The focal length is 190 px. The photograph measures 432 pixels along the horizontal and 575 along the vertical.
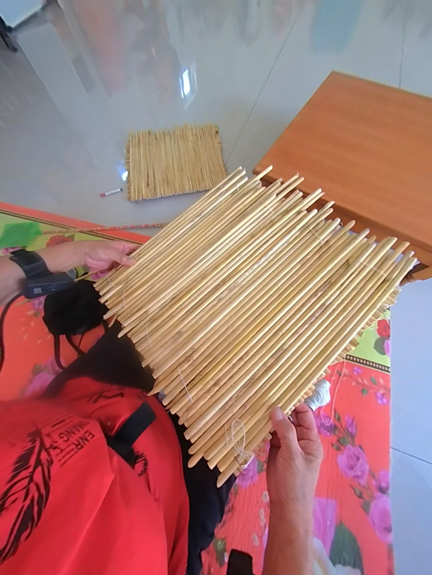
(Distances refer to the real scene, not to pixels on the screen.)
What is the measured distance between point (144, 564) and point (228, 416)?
15.8 cm

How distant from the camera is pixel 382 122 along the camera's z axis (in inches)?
28.25

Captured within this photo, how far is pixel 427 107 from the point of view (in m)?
0.73

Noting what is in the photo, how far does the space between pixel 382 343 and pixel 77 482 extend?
34.44 inches

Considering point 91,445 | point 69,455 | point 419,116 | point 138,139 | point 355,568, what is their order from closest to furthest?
point 69,455 < point 91,445 < point 355,568 < point 419,116 < point 138,139

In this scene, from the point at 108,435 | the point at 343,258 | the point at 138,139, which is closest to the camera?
the point at 108,435

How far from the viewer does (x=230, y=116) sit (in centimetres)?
122.5

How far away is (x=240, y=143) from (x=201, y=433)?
1384 millimetres

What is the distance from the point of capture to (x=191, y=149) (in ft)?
3.44

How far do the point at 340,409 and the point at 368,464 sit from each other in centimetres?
15.6

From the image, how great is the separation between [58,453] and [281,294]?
367 mm

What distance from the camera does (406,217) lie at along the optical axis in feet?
1.95

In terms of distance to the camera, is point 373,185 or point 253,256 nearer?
point 253,256

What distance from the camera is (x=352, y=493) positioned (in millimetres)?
563

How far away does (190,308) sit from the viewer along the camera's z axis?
0.38m

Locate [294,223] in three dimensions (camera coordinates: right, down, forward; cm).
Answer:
(17.4, -14.0, 42.0)

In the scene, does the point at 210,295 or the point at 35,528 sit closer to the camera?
the point at 35,528

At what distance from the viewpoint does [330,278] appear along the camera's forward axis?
1.171ft

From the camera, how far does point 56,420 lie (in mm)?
226

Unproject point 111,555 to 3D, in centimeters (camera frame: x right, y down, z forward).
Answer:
(-9.2, 23.7, 16.9)

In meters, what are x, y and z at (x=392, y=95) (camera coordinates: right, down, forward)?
(0.701, -0.764, 0.759)

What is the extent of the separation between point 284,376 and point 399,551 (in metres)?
1.18

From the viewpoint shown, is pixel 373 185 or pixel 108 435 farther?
pixel 373 185
